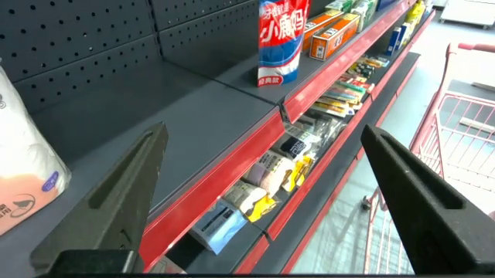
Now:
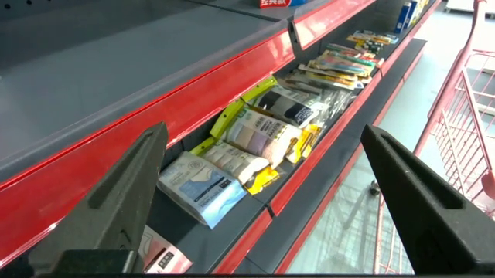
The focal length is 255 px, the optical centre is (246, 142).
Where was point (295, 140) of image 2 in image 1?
[290, 171]
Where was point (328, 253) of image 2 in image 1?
[322, 266]
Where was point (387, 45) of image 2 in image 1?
[378, 69]
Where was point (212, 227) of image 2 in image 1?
[217, 253]
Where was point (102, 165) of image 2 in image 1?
[149, 248]
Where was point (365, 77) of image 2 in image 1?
[356, 104]
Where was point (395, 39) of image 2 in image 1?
[386, 62]
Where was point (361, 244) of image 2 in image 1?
[352, 257]
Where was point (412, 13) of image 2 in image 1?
[402, 36]
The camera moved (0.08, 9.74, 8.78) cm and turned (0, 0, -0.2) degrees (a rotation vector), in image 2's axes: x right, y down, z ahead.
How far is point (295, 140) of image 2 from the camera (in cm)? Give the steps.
Same point in image 1: (290, 171)
Lens distortion: small
Corrected for the turn = (290, 171) rotated by (0, 0, 0.2) degrees = (290, 171)
Disparity in y = 171 − 140 = 31 px
Pixels from centre = 171 − 142 = 29 px
Depth = (focal length × move down − pixels from centre × move ahead) / disparity = (255 × 9.74 − 29 × 8.78) / 31 = (2483.7 − 254.62) / 31 = 2229.08 / 31 = 71.9 cm
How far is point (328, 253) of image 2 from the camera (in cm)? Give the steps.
Same point in image 1: (322, 266)
Lens distortion: small
Corrected for the turn = (322, 266) rotated by (0, 0, 0.2) degrees = (322, 266)
Disparity in y = 266 − 253 = 13 px
Pixels from centre = 266 − 142 = 124 px
Depth = (focal length × move down − pixels from centre × move ahead) / disparity = (255 × 9.74 − 124 × 8.78) / 13 = (2483.7 − 1088.72) / 13 = 1394.98 / 13 = 107.3 cm
